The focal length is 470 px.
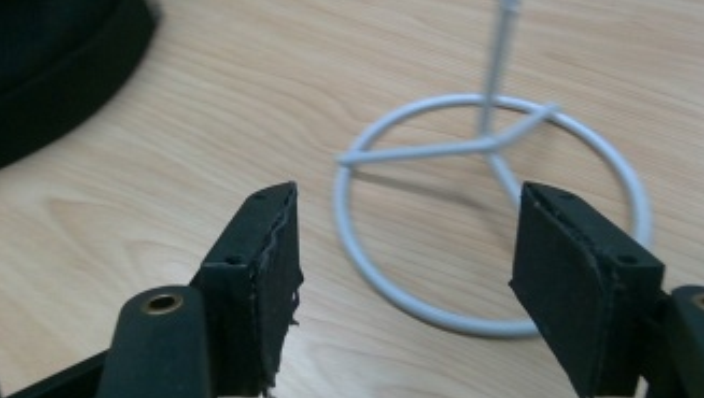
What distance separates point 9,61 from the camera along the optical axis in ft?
0.786

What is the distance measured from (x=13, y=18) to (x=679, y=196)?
344 mm

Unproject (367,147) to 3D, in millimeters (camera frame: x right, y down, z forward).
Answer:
(8, -26, 236)

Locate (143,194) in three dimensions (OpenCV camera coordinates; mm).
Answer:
(-101, -2, 231)

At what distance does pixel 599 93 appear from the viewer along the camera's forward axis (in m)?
0.251

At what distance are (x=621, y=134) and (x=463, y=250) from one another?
11.0 cm

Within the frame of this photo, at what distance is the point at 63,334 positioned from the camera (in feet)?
0.612

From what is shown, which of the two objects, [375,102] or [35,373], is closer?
[35,373]

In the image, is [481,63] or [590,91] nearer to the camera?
[590,91]

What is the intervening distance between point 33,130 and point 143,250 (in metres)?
0.106

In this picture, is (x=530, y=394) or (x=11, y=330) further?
(x=11, y=330)

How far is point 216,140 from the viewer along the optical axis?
0.251m

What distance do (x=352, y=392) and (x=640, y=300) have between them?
0.115 m

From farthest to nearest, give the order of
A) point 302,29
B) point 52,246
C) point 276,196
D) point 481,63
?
point 302,29
point 481,63
point 52,246
point 276,196

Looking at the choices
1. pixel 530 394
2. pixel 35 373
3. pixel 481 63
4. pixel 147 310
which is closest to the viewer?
pixel 147 310

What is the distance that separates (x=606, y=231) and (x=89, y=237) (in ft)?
0.699

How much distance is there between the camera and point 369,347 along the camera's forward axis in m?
0.172

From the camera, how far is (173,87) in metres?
0.285

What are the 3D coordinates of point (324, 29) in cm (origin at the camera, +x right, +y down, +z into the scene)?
(-1.9, -11.6, 31.5)

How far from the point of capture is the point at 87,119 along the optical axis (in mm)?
271

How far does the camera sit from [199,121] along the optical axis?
10.33 inches

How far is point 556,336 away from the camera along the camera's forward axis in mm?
86

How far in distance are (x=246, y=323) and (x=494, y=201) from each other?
0.524 ft
